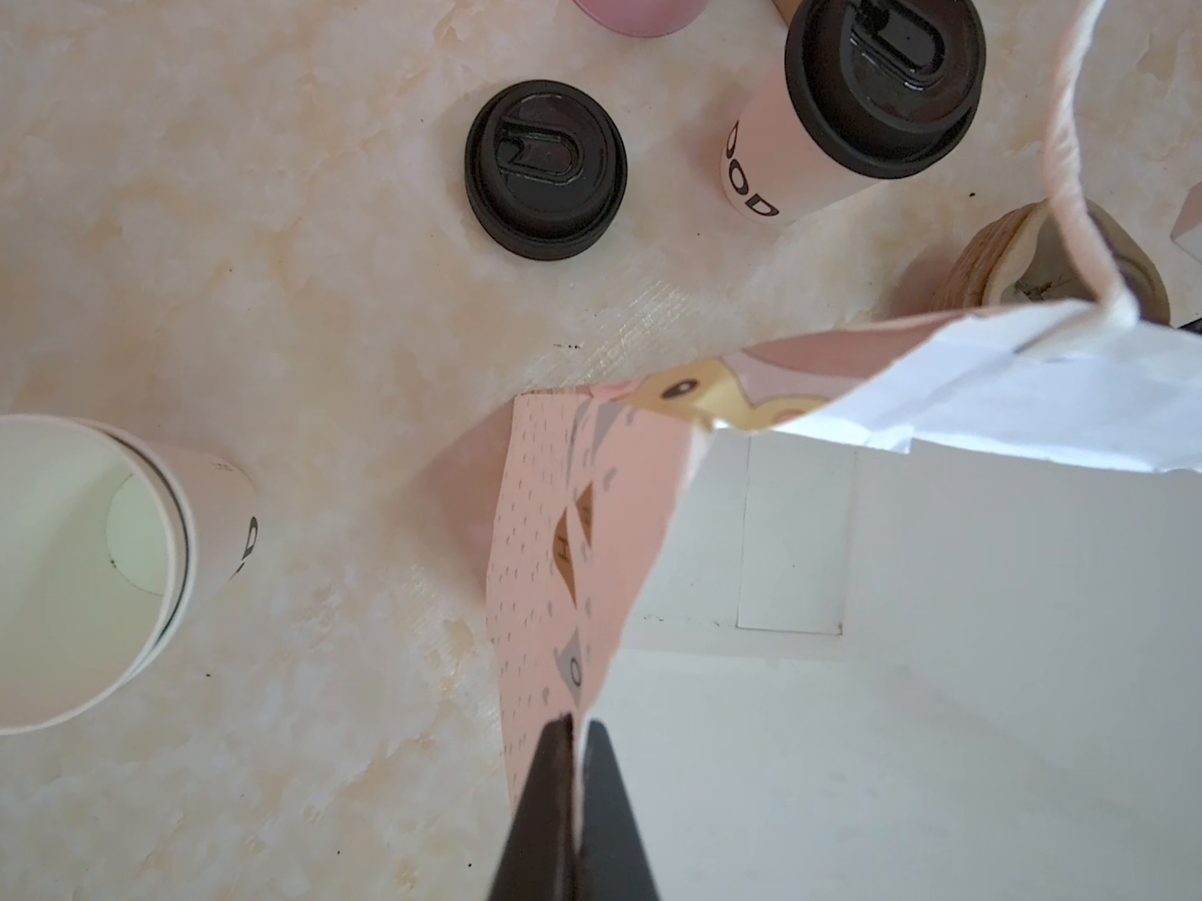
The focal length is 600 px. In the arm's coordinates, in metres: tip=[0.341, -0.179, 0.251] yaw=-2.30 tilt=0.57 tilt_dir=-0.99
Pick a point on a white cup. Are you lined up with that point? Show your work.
White cup: at (43, 537)
Going straight down, the gripper lands at: (502, 539)
Gap right in the image: about -0.185 m
Gap up in the image: about 0.012 m
Image right, in the arm's axes = (cos(yaw), sin(yaw)) = (cos(-2.30), sin(-2.30)) = (-0.666, -0.746)
Image up, in the arm's axes = (-sin(yaw), cos(yaw)) = (0.746, -0.666)
Move = gap right * image right + gap up * image up = -0.185 * (-0.666, -0.746) + 0.012 * (0.746, -0.666) = (0.132, 0.130) m
Goal = tip + move = (0.341, -0.179) + (0.132, 0.130) = (0.473, -0.049) m
Distance to move = sqrt(0.132^2 + 0.130^2) = 0.185 m
Lined up (within 0.02 m)? 0.185 >= 0.02, so no
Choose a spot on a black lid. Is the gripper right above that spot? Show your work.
Black lid: at (546, 156)
Going straight down, the gripper lands at: (502, 539)
Gap right in the image: about 0.020 m
Gap up in the image: about 0.189 m
Image right, in the arm's axes = (cos(yaw), sin(yaw)) = (cos(-2.30), sin(-2.30)) = (-0.666, -0.746)
Image up, in the arm's axes = (-sin(yaw), cos(yaw)) = (0.746, -0.666)
Move = gap right * image right + gap up * image up = 0.020 * (-0.666, -0.746) + 0.189 * (0.746, -0.666) = (0.128, -0.141) m
Goal = tip + move = (0.341, -0.179) + (0.128, -0.141) = (0.469, -0.320) m
Distance to move = sqrt(0.128^2 + (-0.141)^2) = 0.190 m
Lined up (within 0.02 m)? 0.190 >= 0.02, so no
